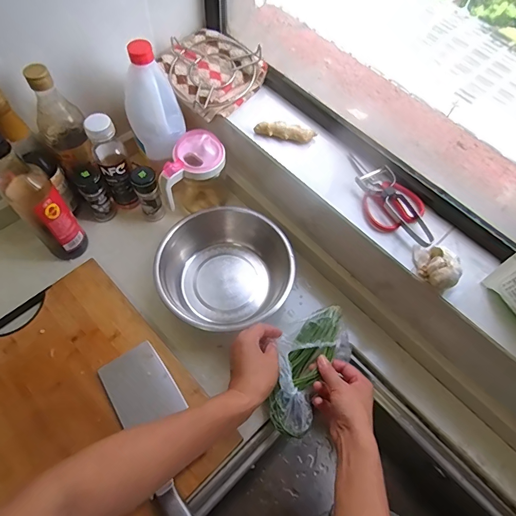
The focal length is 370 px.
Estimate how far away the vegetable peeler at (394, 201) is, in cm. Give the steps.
Edge pixels: (360, 175), (429, 247)
Actual size ≈ 14.5 cm
Apparent size = sqrt((429 - 360)^2 + (247 - 175)^2) = 100 px
Depth = focal length * actual size / apparent size = 370 * 14.5 / 100 = 53.6 cm
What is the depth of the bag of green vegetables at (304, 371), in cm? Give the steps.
Edge pixels: (340, 307), (273, 424)
Actual size ≈ 20.1 cm
Apparent size = sqrt((340 - 273)^2 + (424 - 307)^2) = 135 px
Depth = focal length * actual size / apparent size = 370 * 20.1 / 135 = 55.1 cm
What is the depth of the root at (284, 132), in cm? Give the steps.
Edge pixels: (256, 125), (313, 137)
Actual size ≈ 9.5 cm
Apparent size = sqrt((313 - 256)^2 + (137 - 125)^2) = 58 px
Depth = focal length * actual size / apparent size = 370 * 9.5 / 58 = 60.6 cm
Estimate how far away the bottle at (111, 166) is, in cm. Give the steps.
Edge pixels: (92, 113), (133, 208)
Actual size ≈ 17.5 cm
Apparent size = sqrt((133 - 92)^2 + (208 - 113)^2) = 103 px
Depth = focal length * actual size / apparent size = 370 * 17.5 / 103 = 62.9 cm
